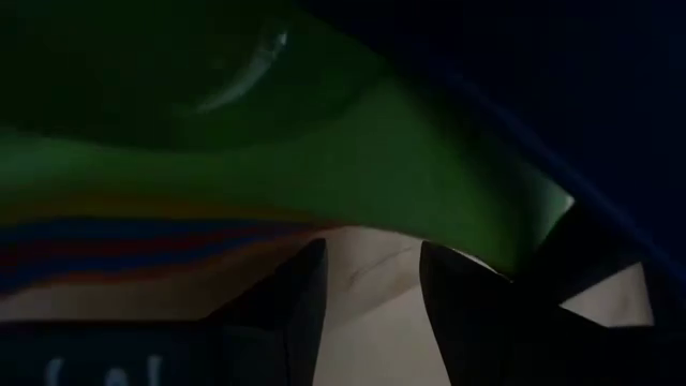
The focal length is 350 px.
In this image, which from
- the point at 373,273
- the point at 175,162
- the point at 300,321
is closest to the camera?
the point at 300,321

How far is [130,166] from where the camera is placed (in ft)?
0.293

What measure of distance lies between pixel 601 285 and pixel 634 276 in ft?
0.179

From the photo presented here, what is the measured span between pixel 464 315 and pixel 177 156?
0.273ft

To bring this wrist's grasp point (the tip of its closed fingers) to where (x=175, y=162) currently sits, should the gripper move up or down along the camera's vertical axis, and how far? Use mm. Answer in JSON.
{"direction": "up", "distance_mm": 28}

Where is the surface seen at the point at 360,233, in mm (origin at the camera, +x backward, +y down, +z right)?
(-116, 12, 5)

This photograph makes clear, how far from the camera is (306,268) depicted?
82 mm

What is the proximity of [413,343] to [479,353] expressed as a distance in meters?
0.058

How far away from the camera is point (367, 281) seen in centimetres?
11.5

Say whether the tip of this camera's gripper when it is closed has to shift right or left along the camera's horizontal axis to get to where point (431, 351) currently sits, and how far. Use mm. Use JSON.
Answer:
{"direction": "right", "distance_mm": 22}

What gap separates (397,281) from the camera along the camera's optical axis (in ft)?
0.401

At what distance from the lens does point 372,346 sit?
0.113 metres

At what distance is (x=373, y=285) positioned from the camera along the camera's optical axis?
0.382ft

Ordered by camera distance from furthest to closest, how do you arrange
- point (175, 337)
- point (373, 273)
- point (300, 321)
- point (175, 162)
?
point (373, 273), point (175, 162), point (300, 321), point (175, 337)

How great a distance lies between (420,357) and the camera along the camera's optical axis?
12.5cm

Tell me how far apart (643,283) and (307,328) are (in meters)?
0.301

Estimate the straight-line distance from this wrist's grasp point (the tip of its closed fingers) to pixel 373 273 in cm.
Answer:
1.0

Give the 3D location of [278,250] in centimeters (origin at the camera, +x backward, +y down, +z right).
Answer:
(-11.1, 1.7, -2.1)

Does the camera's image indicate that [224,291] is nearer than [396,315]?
Yes

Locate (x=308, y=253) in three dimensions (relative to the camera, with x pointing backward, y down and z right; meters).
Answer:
(-0.092, 0.015, -0.010)

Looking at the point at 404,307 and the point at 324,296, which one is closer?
the point at 324,296

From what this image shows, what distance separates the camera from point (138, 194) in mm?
90

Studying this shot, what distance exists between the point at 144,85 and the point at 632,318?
0.320 metres

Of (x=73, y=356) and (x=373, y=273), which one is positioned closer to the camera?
(x=73, y=356)

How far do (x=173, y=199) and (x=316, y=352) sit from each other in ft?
0.183

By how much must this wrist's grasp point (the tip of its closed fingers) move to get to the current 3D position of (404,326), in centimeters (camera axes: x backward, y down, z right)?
(-1.3, 2.7, 1.1)

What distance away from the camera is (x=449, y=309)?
0.271 ft
